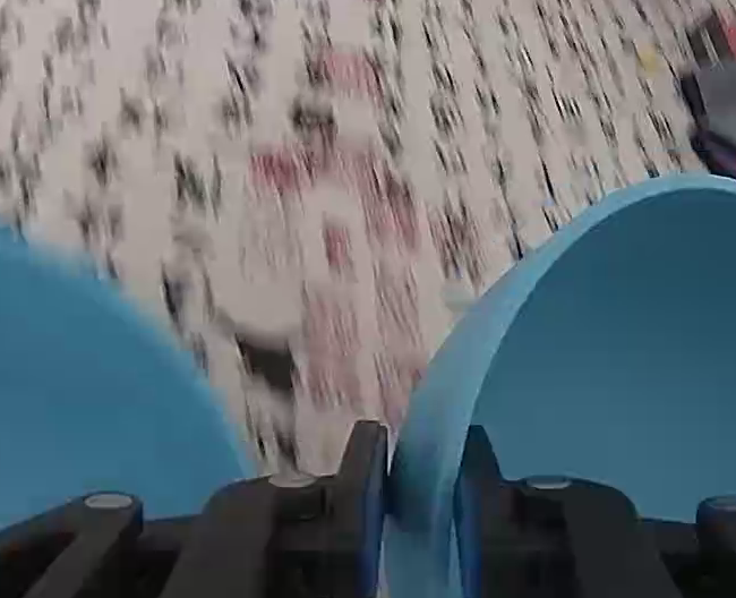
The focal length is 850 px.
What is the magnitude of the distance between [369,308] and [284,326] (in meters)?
0.039

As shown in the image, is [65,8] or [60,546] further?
[65,8]

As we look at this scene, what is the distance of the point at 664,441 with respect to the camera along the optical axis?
0.210m

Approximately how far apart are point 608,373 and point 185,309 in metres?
0.148

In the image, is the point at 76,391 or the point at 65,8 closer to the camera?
the point at 76,391

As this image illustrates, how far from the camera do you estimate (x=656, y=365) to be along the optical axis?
8.19 inches

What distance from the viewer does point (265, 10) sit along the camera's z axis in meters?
0.399

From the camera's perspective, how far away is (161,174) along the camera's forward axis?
1.030ft

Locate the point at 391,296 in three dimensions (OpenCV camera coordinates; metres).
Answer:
(0.009, -0.001, 0.334)

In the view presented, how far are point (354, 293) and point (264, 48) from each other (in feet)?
0.442

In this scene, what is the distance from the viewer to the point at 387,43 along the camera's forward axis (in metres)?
0.428

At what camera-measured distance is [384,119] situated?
1.288 ft

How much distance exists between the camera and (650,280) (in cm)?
19.8

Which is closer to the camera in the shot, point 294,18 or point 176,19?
point 176,19

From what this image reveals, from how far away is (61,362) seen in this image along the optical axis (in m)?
0.196

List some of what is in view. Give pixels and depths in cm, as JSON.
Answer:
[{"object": "blue bowl", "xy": [666, 377], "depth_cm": 20.9}]

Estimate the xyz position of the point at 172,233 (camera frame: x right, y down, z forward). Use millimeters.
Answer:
(-71, -23, 302)

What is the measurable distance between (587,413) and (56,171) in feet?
0.668
